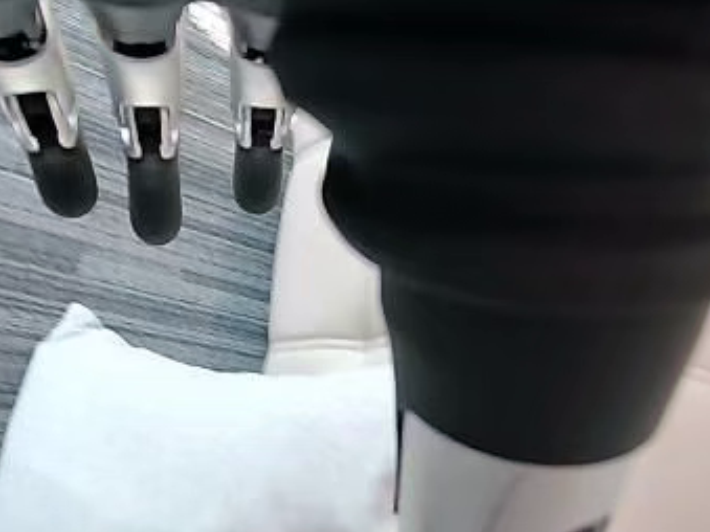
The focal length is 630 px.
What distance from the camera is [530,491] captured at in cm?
6.7

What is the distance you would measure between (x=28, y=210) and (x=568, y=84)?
58.3 cm

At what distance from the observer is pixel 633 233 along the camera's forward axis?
0.056 m

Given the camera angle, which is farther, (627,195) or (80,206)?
(80,206)

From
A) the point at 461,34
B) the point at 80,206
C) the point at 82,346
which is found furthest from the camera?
the point at 82,346

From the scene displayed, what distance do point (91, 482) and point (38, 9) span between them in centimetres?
33.2

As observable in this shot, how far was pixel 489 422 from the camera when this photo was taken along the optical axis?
2.54 inches

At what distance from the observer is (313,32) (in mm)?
56

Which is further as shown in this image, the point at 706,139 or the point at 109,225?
the point at 109,225

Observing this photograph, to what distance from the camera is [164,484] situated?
0.338 metres

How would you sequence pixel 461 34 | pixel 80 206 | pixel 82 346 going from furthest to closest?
pixel 82 346 > pixel 80 206 > pixel 461 34

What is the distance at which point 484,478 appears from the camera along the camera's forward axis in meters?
0.068

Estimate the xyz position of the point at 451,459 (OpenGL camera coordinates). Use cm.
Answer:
(1.0, -2.1, -6.9)

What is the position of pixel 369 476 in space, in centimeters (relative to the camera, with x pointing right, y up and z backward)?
(0.7, -10.2, -30.1)

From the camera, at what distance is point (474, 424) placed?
0.215 ft

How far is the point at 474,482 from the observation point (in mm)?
68

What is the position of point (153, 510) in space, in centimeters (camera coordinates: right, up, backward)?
(-11.2, -13.6, -33.2)

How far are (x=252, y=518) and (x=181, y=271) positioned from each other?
36.9 centimetres

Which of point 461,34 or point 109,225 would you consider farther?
point 109,225

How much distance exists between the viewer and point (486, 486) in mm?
68

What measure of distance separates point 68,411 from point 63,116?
344 mm

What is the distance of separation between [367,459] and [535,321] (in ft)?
0.862

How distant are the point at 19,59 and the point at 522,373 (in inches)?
4.59
